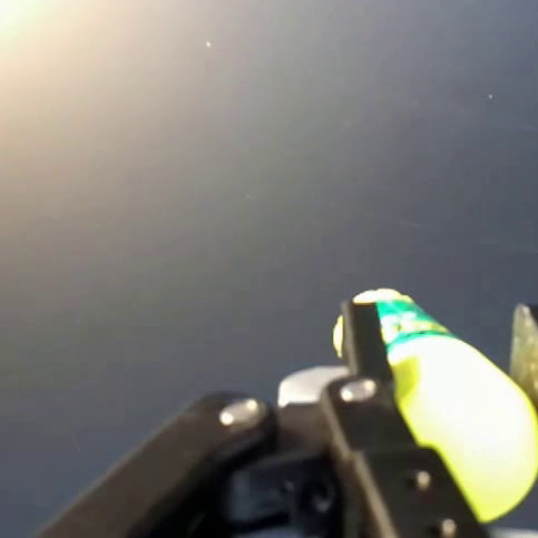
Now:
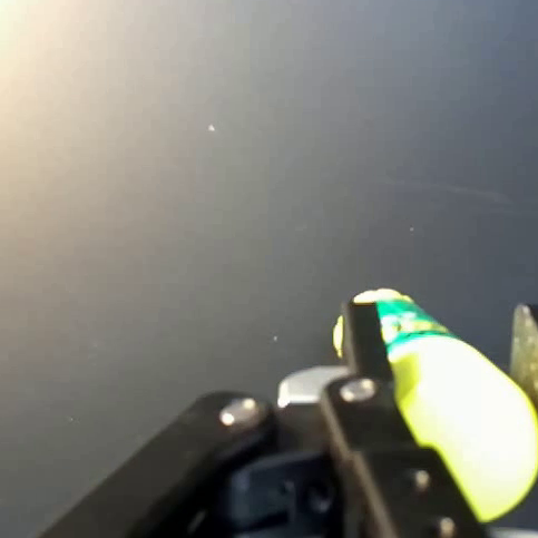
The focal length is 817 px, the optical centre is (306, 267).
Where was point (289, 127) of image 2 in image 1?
[263, 41]
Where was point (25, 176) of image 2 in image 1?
[77, 69]
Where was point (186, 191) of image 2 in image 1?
[189, 84]
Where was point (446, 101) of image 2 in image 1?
[375, 27]
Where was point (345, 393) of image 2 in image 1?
on the gripper
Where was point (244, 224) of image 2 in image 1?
[229, 110]
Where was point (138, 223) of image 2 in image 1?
[155, 106]
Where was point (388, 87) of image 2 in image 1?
[334, 15]
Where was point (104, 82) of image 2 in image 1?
[133, 4]
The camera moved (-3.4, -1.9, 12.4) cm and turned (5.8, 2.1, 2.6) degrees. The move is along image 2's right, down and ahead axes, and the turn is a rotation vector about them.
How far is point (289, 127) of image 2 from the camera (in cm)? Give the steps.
Match in image 1: (263, 41)
Lens distortion: small
Corrected for the turn = (263, 41) rotated by (-5.8, -2.1, -2.6) degrees = (226, 130)
Parallax in x = 226 - 289 = -63 px
Pixels from centre = 226 - 306 = -80 px
Depth = (focal length · move right - pixels from centre · move ahead) / parallax = (817 · (-3.4) - (-80) · 12.4) / (-63) = (-2777.8 - (-992)) / (-63) = -1785.8 / (-63) = 28.3 cm
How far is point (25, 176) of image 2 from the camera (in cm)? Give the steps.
Match in image 1: (77, 69)
Lens distortion: small
Corrected for the turn = (77, 69) rotated by (-5.8, -2.1, -2.6) degrees = (42, 164)
Parallax in x = 42 - 25 = 17 px
Pixels from centre = 42 - 306 = -264 px
Depth = (focal length · move right - pixels from centre · move ahead) / parallax = (817 · (-3.4) - (-264) · 12.4) / 17 = (-2777.8 - (-3273.6)) / 17 = 495.8 / 17 = 29.2 cm
